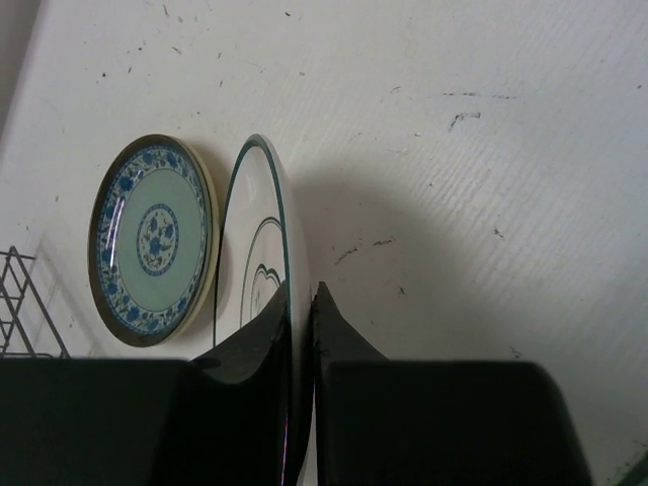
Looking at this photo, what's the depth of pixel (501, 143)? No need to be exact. 0.17 m
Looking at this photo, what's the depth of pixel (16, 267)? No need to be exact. 0.46 m
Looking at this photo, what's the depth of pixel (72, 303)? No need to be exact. 0.38 m
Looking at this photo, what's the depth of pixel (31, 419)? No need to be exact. 0.03 m
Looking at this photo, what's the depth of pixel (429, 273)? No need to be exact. 0.18 m
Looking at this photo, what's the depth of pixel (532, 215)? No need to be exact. 0.16 m
